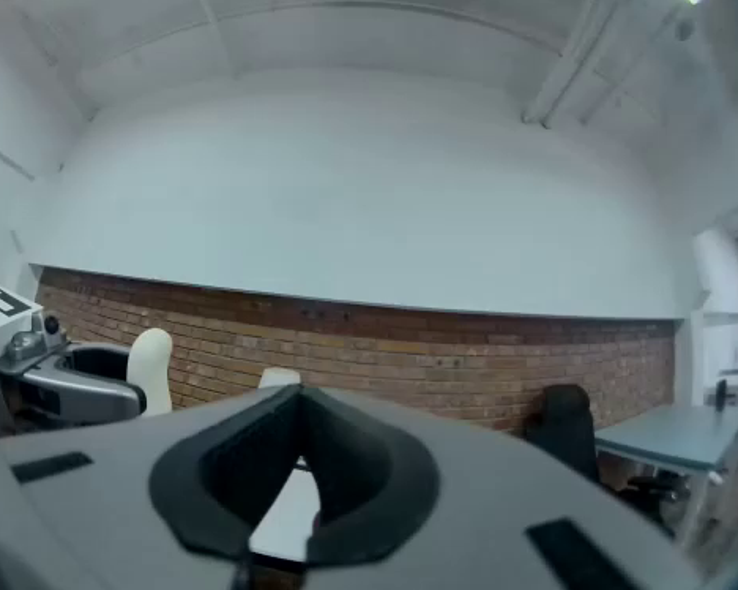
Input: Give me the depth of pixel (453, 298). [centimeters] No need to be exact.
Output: The camera is 101 centimeters from pixel (453, 298).
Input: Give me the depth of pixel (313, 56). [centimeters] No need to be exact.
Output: The camera is 118 centimeters from pixel (313, 56).
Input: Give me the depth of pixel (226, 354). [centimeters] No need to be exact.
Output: The camera is 96 centimeters from pixel (226, 354).
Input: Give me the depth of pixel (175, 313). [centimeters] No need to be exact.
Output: The camera is 96 centimeters from pixel (175, 313).
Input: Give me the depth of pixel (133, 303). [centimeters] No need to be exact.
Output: The camera is 92 centimeters from pixel (133, 303).
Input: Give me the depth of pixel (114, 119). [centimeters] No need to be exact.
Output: The camera is 94 centimeters from pixel (114, 119).
